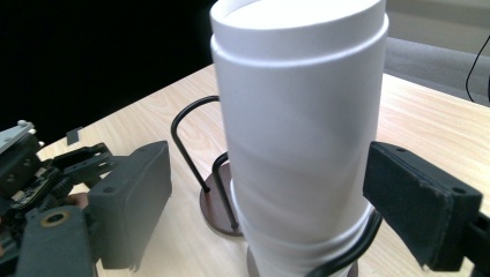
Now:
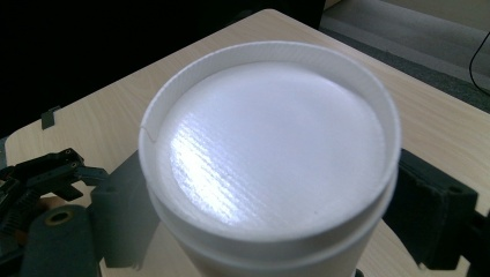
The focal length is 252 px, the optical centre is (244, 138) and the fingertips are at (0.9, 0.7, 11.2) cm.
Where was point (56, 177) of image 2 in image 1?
[90, 165]
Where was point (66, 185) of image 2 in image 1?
[97, 176]
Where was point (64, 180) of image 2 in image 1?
[96, 169]
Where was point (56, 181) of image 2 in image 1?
[89, 170]
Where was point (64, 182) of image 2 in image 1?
[96, 172]
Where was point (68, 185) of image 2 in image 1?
[98, 175]
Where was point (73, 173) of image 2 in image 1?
[106, 160]
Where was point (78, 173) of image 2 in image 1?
[110, 160]
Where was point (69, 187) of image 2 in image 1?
[98, 178]
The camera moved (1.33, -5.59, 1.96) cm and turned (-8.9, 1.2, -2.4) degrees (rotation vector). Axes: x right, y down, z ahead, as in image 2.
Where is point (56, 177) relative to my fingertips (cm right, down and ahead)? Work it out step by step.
In image 1: (90, 165)
Lens distortion: small
With the camera's turn undone = (90, 165) rotated by (8.9, -1.2, 2.4) degrees = (83, 119)
Shift in y = 119 - 177 = -58 px
Pixels from centre = 119 - 138 = -19 px
Depth = (focal length * move down - pixels from centre * move ahead) / shift = (252 * (-5.59) - (-19) * 1.96) / (-58) = (-1408.68 - (-37.24)) / (-58) = -1371.44 / (-58) = 23.6 cm
Right of the camera ≈ -17.9 cm
Down from the camera ≈ 3.7 cm
Offset = (right, down, depth) - fingertips = (-17.9, 3.7, 23.6) - (0.9, 0.7, 11.2) = (-18.8, 3.0, 12.4) cm
Is that point where the fingertips would close? no
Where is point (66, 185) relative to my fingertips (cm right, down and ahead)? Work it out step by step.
In image 1: (97, 176)
Lens distortion: small
With the camera's turn undone = (97, 176) rotated by (8.9, -1.2, 2.4) degrees = (91, 131)
Shift in y = 131 - 185 = -54 px
Pixels from centre = 131 - 138 = -7 px
Depth = (focal length * move down - pixels from centre * move ahead) / shift = (252 * (-5.59) - (-7) * 1.96) / (-54) = (-1408.68 - (-13.72)) / (-54) = -1394.96 / (-54) = 25.8 cm
Right of the camera ≈ -18.4 cm
Down from the camera ≈ 4.9 cm
Offset = (right, down, depth) - fingertips = (-18.4, 4.9, 25.8) - (0.9, 0.7, 11.2) = (-19.3, 4.2, 14.6) cm
Is that point where the fingertips would close? no
